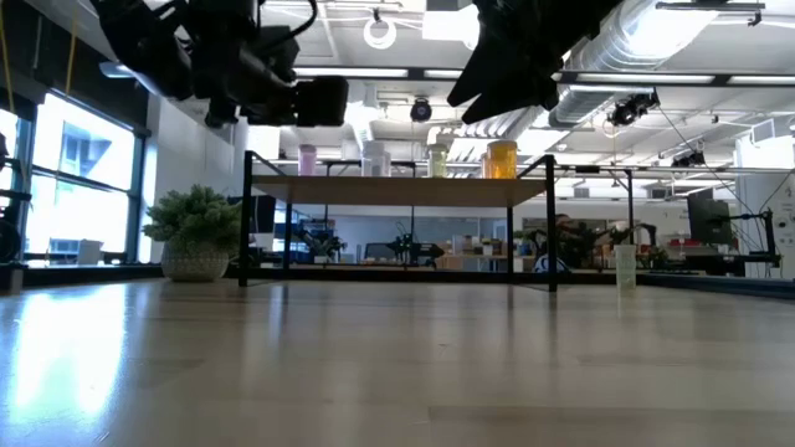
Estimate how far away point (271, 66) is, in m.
0.466
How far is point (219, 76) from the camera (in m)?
0.393
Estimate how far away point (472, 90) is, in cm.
37.6
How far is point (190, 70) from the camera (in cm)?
43.5
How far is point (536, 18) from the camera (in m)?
0.308
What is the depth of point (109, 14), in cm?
38.9
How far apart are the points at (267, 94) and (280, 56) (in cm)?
5.6
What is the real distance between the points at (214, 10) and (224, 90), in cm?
8.5
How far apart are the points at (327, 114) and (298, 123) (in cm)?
6.2
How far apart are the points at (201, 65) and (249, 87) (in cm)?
5.2
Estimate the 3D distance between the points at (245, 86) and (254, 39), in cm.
10.7
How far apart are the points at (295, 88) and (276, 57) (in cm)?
4.6
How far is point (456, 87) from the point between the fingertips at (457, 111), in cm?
3.0
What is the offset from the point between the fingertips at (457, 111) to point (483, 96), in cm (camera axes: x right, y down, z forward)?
3.0, -2.0, 1.4
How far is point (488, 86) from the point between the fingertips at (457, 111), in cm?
4.7
